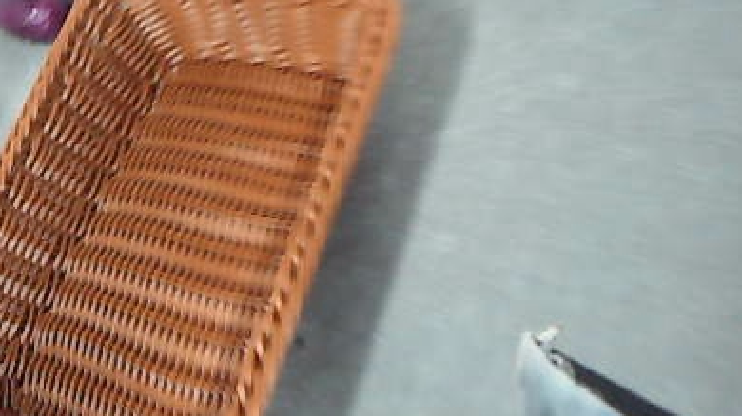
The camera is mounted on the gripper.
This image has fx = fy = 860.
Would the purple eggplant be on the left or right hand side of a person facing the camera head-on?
right

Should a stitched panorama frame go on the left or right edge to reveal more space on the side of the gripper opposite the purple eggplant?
right

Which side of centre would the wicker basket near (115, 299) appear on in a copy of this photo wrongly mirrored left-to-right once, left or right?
right

